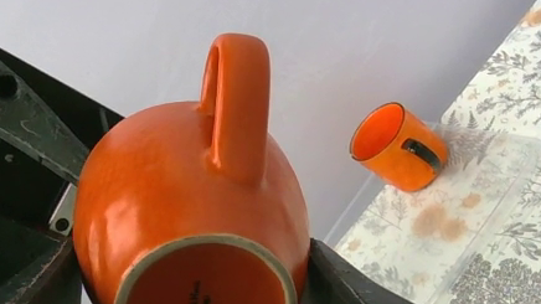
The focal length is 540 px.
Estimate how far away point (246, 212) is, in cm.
11.0
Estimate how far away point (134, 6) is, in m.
0.678
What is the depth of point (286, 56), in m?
0.724
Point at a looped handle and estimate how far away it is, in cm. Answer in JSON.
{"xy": [233, 99], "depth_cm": 11.2}
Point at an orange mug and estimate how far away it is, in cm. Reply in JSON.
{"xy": [190, 231], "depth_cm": 10.6}
